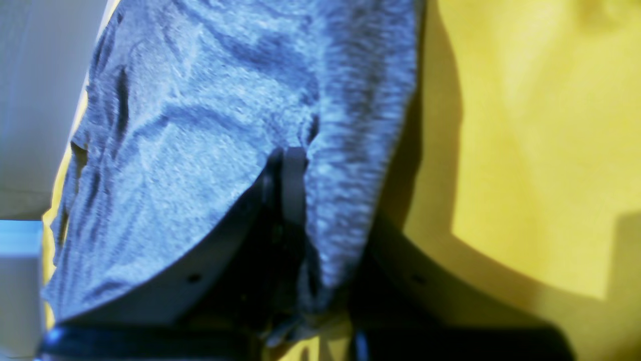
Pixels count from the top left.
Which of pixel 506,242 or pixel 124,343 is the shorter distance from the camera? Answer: In this photo, of pixel 506,242 and pixel 124,343, the one closer to the camera is pixel 124,343.
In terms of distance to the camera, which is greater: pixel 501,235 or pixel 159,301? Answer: For pixel 501,235 versus pixel 159,301, the deeper object is pixel 501,235.
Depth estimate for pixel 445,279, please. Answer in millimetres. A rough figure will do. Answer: Pixel 445,279 sits 59 mm from the camera.
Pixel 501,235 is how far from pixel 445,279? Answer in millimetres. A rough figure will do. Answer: Measured in 3D, the distance from pixel 445,279 to pixel 501,235 is 35 mm.
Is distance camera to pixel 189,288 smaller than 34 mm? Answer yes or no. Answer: No
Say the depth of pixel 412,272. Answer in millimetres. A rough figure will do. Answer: The photo places pixel 412,272 at a depth of 62 mm.
